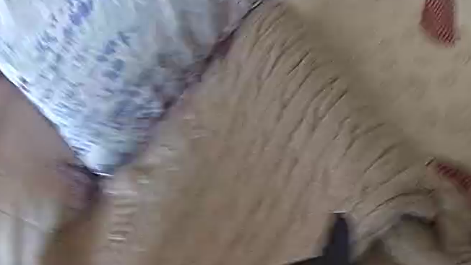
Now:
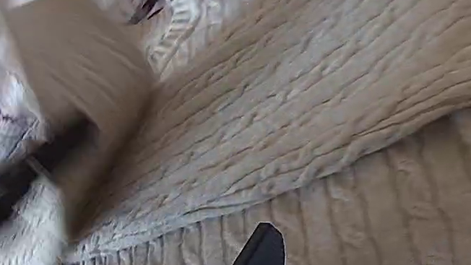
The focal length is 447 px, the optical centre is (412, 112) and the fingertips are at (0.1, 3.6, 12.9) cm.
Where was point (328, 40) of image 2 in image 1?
[248, 197]
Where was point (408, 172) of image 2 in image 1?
out of view
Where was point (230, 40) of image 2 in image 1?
[170, 216]
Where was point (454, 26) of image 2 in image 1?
[349, 153]
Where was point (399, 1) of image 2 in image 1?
[295, 141]
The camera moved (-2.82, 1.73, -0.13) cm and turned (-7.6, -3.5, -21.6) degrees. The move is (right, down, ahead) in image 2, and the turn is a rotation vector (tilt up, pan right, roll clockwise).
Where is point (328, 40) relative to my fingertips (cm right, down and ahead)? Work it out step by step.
Same point in image 1: (248, 197)
Lens distortion: too large to triangulate
Depth ≈ 19.1 cm
Right of the camera ≈ -3.7 cm
Down from the camera ≈ -3.2 cm
From the fingertips = (right, down, depth) - fingertips = (-3.7, -3.2, 19.1) - (0.1, 3.6, 12.9) = (-3.8, -6.8, 6.2) cm
Between the fingers? no
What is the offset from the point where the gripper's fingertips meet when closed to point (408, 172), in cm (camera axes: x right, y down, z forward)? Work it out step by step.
Same point in image 1: out of view, so can't triangulate
Depth ≈ 15.7 cm
Right of the camera = (x - centre x) · depth / focal length = (408 - 412) · 15.7 / 447 = -0.1 cm
Down from the camera = (y - centre y) · depth / focal length = (172 - 112) · 15.7 / 447 = 2.1 cm
From the fingertips = (right, down, depth) - fingertips = (-0.1, 2.1, 15.7) - (0.1, 3.6, 12.9) = (-0.2, -1.5, 2.8) cm
Between the fingers? no
